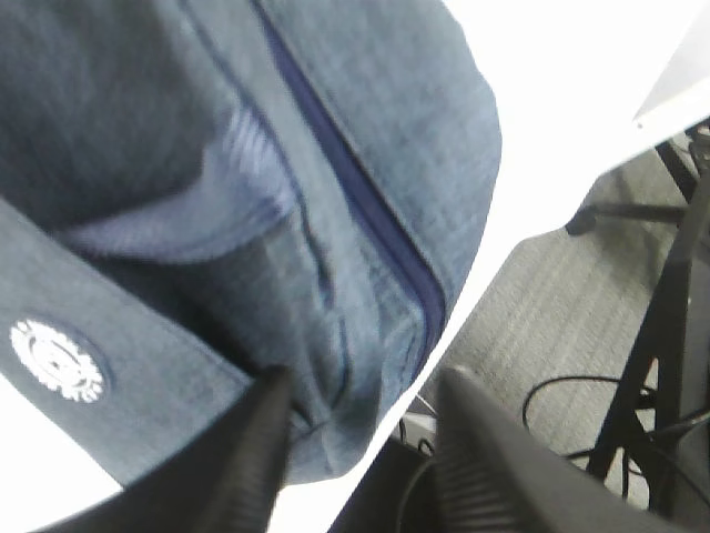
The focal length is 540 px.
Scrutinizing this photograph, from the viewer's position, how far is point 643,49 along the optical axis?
0.504 m

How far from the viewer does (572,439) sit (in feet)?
4.502

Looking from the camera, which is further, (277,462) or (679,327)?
(679,327)

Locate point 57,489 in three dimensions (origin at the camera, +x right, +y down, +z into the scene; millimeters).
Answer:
(-133, 108, 246)

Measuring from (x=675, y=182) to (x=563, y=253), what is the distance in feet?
1.628

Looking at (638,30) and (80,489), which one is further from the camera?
(638,30)

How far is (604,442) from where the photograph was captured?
0.481 meters

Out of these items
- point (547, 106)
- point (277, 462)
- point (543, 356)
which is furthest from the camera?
point (543, 356)

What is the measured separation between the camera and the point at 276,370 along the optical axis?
112 mm

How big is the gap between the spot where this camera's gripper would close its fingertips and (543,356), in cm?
138.2

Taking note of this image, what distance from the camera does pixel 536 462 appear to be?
81 millimetres

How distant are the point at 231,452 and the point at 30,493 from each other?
0.716ft

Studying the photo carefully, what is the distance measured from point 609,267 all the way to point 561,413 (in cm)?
46.2

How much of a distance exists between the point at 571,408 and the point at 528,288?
31.8 centimetres

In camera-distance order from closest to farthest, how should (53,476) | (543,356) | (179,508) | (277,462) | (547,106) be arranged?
(179,508), (277,462), (53,476), (547,106), (543,356)

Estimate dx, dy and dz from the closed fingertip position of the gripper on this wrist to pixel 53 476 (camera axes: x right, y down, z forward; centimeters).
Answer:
(-13.7, 7.1, 12.6)

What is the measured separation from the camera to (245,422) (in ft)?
0.293

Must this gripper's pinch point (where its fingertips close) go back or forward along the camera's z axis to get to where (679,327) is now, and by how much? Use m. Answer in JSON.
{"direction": "forward", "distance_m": 0.308}

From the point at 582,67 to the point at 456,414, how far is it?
0.435m

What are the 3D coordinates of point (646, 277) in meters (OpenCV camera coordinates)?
(0.859, 0.085, 1.624)

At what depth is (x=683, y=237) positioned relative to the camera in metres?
0.476

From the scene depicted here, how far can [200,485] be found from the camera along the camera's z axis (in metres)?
0.071

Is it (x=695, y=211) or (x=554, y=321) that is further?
(x=554, y=321)

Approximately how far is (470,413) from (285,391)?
0.035 meters

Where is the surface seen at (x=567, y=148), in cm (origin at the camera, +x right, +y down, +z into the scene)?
(16.3, -7.7, 42.2)

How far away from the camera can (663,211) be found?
1.523m

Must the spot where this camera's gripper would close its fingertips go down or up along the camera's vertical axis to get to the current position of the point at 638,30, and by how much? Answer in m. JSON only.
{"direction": "up", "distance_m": 0.233}
